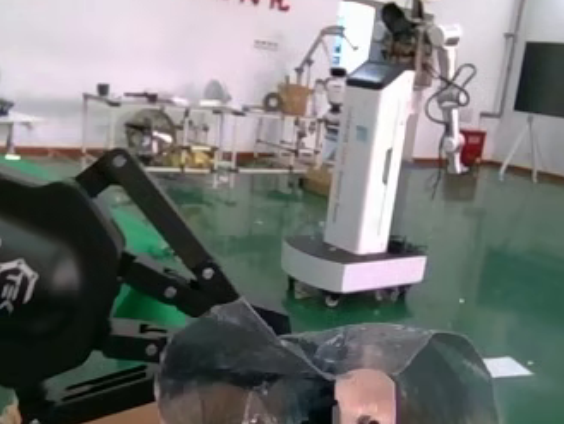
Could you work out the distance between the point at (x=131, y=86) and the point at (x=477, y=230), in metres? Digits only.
3.51
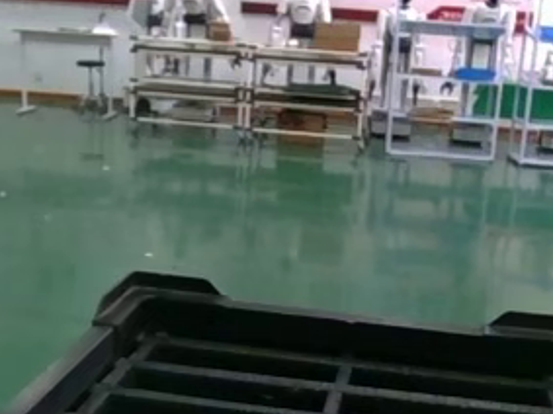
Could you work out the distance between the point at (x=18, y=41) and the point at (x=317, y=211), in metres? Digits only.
3.89
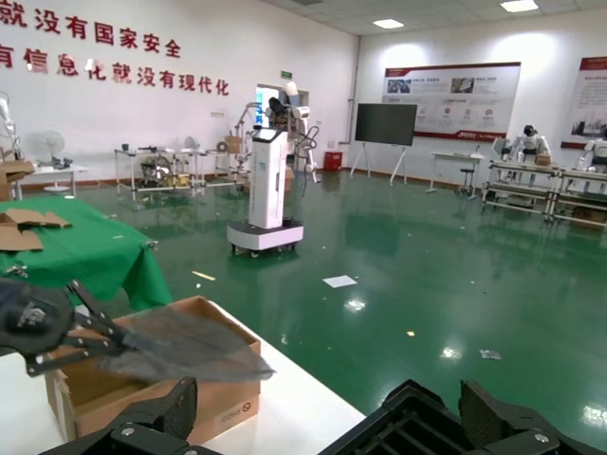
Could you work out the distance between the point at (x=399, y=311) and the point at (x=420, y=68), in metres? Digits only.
6.23
